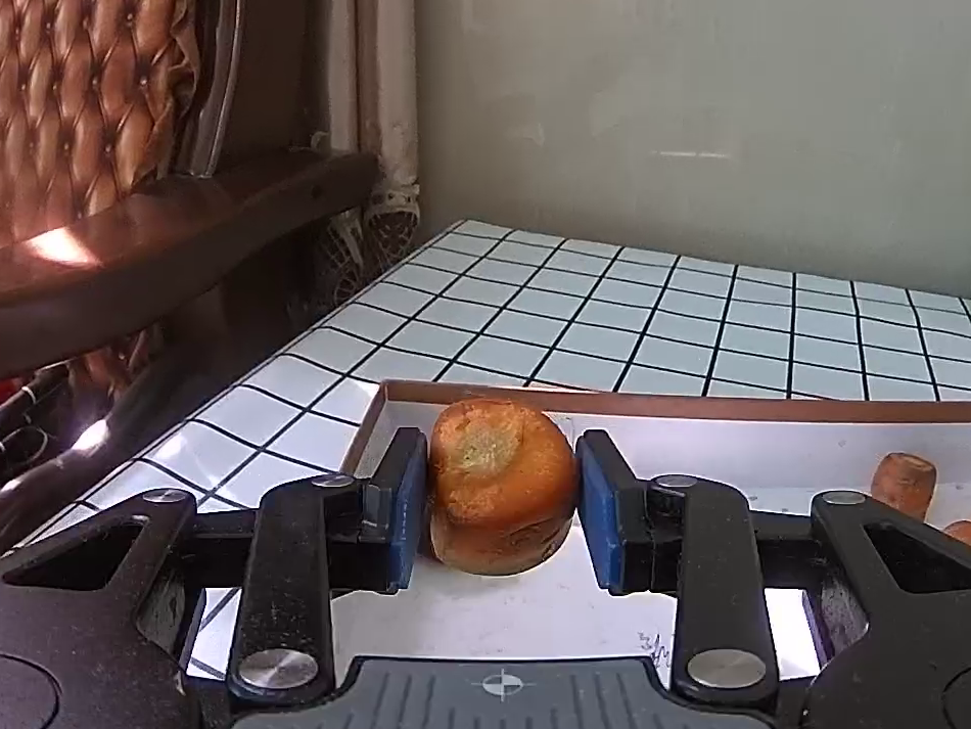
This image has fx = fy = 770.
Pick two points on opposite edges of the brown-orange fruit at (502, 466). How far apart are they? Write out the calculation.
Actual size ~ 3.4 cm
Edges: (501, 576), (504, 399)
Size in the image = sqrt((504 - 501)**2 + (576 - 399)**2) = 177 px
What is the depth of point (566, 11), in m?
0.604
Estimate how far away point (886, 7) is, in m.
0.508
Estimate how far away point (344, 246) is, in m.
0.675
